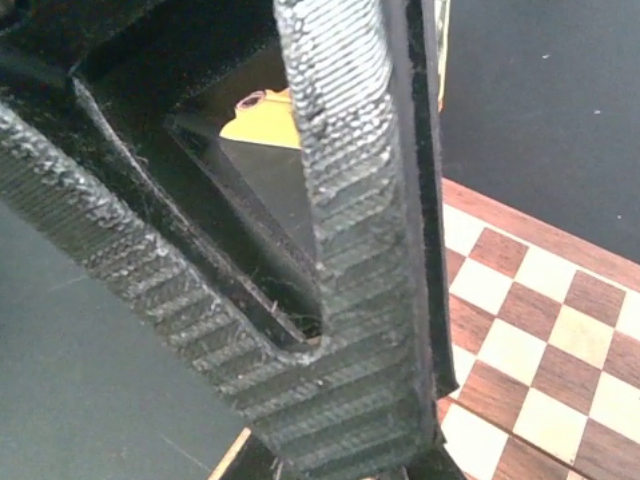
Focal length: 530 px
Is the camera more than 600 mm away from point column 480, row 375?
no
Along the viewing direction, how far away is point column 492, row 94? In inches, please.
approx. 18.2 in
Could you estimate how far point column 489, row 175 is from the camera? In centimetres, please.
approx. 40.1 cm
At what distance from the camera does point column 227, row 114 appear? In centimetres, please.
approx. 9.7 cm
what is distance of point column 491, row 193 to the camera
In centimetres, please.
approx. 39.0 cm
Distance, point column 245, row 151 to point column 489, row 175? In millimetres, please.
approx. 191 mm
